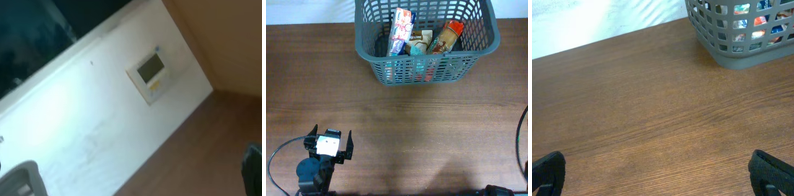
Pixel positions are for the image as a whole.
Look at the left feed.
The true width of the small control panel located at (150, 76) is 5 inches.
The small control panel located at (150, 76) sits 26 inches from the camera.
